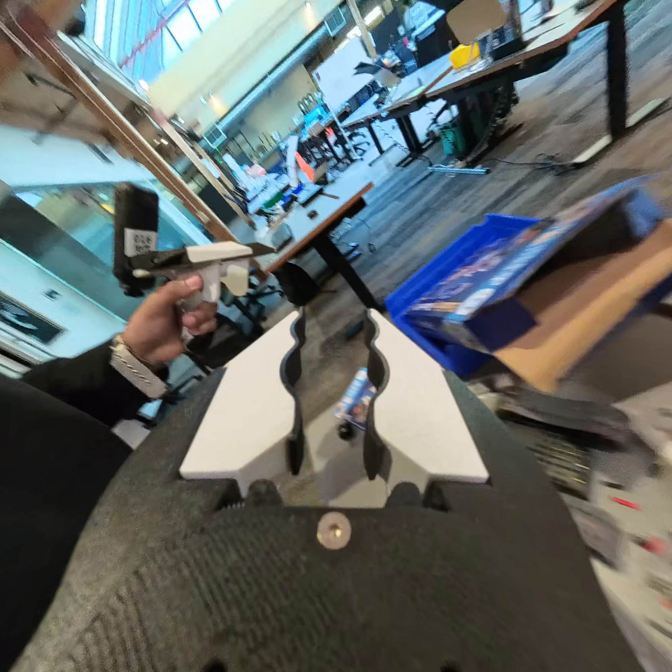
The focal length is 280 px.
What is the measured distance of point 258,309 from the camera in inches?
82.39

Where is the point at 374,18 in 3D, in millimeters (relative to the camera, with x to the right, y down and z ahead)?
(590, -4888, 4339)

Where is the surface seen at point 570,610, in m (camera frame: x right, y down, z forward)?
(0.036, 0.042, 0.043)

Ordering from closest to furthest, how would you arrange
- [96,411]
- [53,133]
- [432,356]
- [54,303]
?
[96,411] → [432,356] → [54,303] → [53,133]

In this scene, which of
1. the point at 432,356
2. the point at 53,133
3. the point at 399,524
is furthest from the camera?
the point at 53,133

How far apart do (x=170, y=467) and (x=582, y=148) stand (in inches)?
108.12

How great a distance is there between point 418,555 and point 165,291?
325mm

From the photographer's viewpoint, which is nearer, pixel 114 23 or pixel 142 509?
pixel 142 509

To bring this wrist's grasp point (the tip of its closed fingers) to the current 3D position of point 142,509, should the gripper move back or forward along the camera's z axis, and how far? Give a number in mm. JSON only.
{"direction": "back", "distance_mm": 96}

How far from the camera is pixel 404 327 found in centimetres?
60.1

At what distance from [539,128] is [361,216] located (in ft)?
5.85

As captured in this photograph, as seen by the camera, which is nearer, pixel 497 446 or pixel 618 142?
pixel 497 446

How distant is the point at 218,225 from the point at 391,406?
4052mm

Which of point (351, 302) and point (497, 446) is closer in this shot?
point (497, 446)

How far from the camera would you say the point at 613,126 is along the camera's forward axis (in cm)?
168.5

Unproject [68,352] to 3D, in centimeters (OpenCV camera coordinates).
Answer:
(-271.8, 17.2, 286.0)

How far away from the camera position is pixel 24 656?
0.131 ft

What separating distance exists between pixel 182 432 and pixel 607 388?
494mm

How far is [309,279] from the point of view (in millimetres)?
2704

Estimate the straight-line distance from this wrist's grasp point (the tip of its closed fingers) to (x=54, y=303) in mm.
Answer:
4399

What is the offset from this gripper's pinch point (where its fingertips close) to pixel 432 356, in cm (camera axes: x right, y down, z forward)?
(17.3, 5.1, 35.6)

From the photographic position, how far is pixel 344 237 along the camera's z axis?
10.899ft

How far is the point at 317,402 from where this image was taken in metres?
1.78

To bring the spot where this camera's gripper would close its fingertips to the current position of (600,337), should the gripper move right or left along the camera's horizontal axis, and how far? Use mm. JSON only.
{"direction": "right", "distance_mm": 248}

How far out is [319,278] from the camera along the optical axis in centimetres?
295.6

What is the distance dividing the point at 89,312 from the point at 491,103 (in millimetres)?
4880

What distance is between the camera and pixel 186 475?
6.3cm
